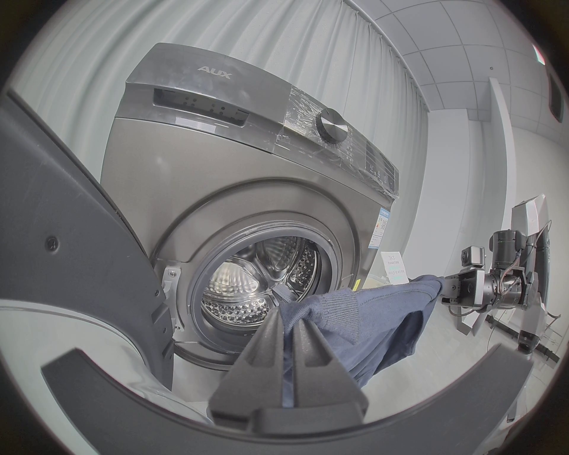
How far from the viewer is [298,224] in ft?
0.842

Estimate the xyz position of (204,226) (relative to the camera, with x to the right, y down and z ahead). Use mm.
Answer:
(-107, 0, 195)

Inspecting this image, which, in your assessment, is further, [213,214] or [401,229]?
[401,229]

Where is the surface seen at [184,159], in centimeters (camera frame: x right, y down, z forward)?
(-11.7, -7.9, 15.4)

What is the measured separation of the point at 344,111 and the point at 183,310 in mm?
1245

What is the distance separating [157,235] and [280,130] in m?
0.213

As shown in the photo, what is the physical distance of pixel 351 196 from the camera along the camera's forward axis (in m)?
0.289

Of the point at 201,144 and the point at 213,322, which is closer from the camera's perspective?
the point at 201,144

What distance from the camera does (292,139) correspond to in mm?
201

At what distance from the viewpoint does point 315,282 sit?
0.394 meters

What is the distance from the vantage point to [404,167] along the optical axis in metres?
1.354

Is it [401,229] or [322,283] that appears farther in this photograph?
[401,229]

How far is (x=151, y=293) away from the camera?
4.79 inches

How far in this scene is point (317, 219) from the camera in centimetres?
28.0

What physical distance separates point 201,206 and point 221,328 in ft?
0.969

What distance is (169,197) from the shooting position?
158 millimetres

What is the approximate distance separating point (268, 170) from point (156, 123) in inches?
6.08

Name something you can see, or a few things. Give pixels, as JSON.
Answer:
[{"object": "plain white wall", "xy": [440, 196]}]
